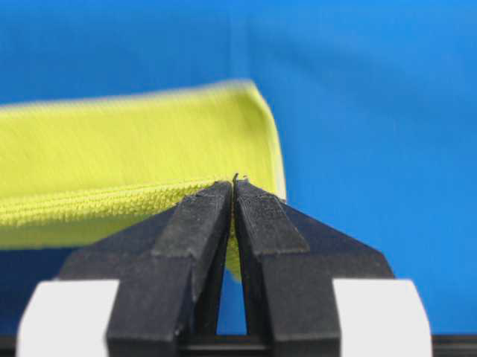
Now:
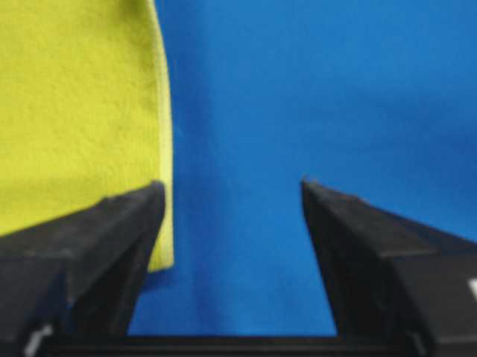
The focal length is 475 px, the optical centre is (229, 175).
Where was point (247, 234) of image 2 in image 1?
out of view
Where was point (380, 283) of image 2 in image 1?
on the gripper
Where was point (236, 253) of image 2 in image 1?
out of view
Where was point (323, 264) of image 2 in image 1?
on the gripper
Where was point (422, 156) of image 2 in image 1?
out of view
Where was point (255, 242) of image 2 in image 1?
out of view
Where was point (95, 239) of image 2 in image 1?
on the gripper
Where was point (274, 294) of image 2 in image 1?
out of view
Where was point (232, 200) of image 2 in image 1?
out of view
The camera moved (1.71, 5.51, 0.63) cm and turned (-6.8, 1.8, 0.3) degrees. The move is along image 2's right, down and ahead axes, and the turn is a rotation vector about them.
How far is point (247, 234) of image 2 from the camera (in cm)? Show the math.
In image 1: out of view, so can't triangulate
Estimated depth ≈ 18.9 cm
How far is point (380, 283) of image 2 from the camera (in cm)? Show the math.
In image 1: it moves with the camera, so can't triangulate
Estimated depth ≈ 9.6 cm
